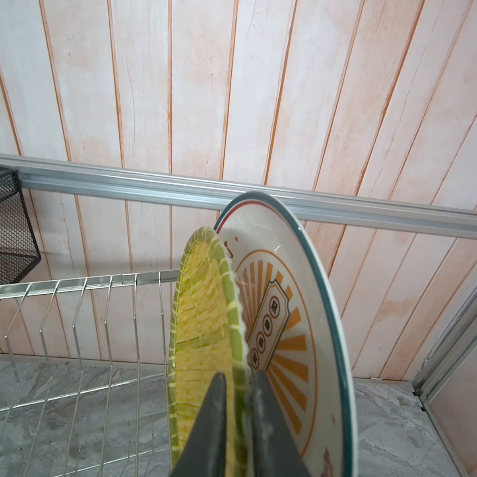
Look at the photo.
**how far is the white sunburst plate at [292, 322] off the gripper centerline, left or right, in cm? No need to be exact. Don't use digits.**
three centimetres right

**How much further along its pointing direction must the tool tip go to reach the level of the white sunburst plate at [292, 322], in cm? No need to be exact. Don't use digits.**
five centimetres

